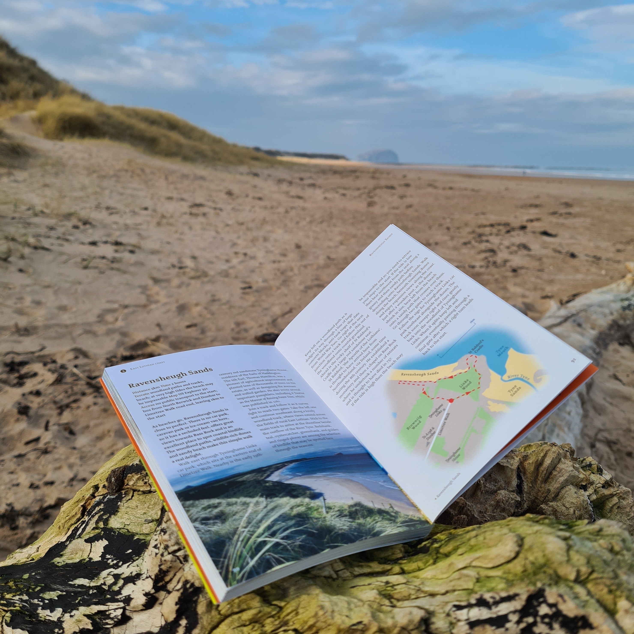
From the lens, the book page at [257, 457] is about 32.7 centimeters away.
